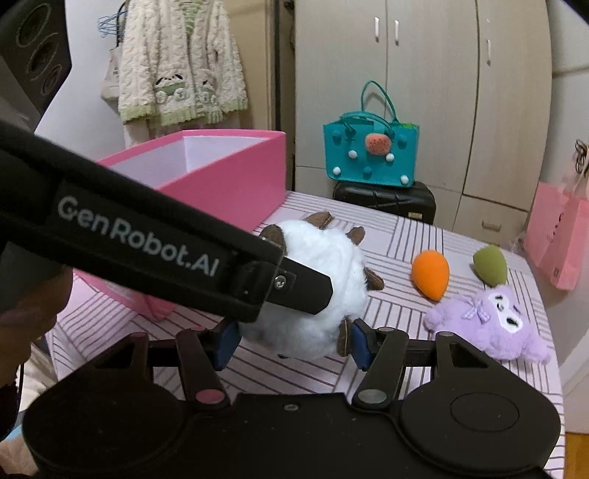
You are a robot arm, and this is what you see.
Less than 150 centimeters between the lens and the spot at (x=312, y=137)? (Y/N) Y.
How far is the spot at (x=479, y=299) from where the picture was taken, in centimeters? 18.4 centimeters.
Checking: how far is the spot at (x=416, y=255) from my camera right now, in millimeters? 302 millimeters.
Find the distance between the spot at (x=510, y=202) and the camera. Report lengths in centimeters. 81.9 centimeters.
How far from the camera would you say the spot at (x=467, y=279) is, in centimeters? 26.0 centimeters.
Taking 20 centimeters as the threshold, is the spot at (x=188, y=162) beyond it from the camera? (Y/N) Y.
